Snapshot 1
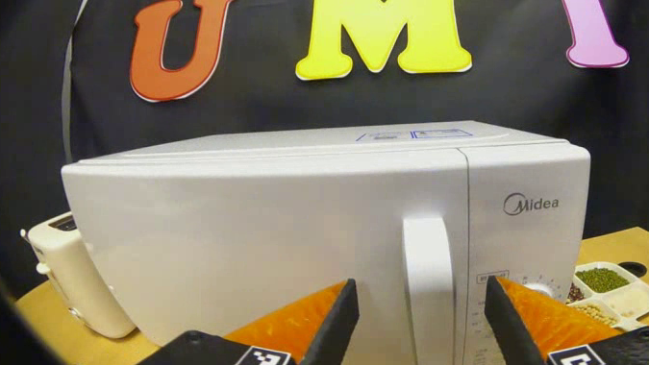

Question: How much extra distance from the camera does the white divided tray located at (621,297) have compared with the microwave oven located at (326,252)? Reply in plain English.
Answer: The additional distance from the camera to the white divided tray located at (621,297), beyond the microwave oven located at (326,252), is 5.5 centimetres.

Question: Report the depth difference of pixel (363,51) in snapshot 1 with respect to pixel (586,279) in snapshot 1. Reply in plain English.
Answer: From the camera, pixel (363,51) in snapshot 1 is more distant than pixel (586,279) in snapshot 1 by 26.6 centimetres.

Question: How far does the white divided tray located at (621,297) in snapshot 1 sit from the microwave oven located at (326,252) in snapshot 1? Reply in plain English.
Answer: The microwave oven located at (326,252) in snapshot 1 and the white divided tray located at (621,297) in snapshot 1 sit about 33.9 centimetres from each other.

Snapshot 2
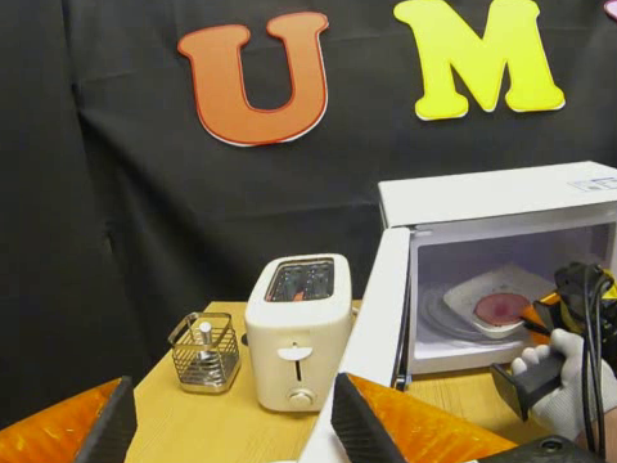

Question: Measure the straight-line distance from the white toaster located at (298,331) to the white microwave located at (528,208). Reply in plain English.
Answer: The 3D distance between the white toaster located at (298,331) and the white microwave located at (528,208) comes to 28.7 centimetres.

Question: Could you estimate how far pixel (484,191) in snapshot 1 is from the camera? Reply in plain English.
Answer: Judging by eye, pixel (484,191) in snapshot 1 is 12.0 centimetres from the camera.

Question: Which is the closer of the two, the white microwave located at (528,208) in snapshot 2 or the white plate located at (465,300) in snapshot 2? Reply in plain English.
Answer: Of the white microwave located at (528,208) in snapshot 2 and the white plate located at (465,300) in snapshot 2, nearest the camera position is the white microwave.

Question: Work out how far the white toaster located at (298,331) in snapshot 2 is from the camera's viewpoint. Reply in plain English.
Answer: From the lens, the white toaster located at (298,331) in snapshot 2 is about 41.8 centimetres away.

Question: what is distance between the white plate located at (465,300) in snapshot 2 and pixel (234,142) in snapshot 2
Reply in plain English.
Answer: Between the white plate located at (465,300) in snapshot 2 and pixel (234,142) in snapshot 2, the distance is 52.8 centimetres.

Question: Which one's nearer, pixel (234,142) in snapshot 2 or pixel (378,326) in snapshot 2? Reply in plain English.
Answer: Between pixel (234,142) in snapshot 2 and pixel (378,326) in snapshot 2, the one that comes first in depth is pixel (378,326) in snapshot 2.

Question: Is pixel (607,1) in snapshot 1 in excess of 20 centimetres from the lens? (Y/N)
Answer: Y.

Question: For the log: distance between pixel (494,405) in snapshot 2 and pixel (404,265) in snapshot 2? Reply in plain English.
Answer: Measured point to point, pixel (494,405) in snapshot 2 and pixel (404,265) in snapshot 2 are 26.1 centimetres apart.

